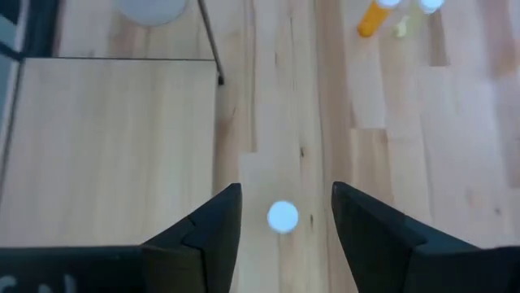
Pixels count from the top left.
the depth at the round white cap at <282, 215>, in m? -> around 0.231 m
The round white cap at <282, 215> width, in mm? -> around 27 mm
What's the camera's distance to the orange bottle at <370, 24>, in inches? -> around 12.2 in
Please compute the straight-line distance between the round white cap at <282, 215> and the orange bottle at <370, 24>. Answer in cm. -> around 24.8 cm
